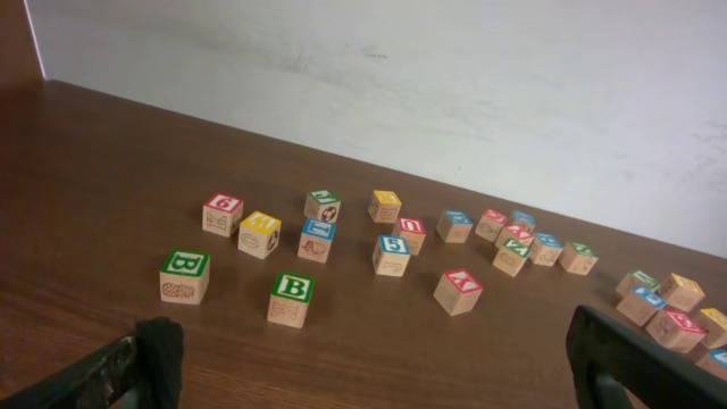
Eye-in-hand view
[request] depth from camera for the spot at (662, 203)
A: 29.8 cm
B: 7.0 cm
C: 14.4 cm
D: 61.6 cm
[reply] D
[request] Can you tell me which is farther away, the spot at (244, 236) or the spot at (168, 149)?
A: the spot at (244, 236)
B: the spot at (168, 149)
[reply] B
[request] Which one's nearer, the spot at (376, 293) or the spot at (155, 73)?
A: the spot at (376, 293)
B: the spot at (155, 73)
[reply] A
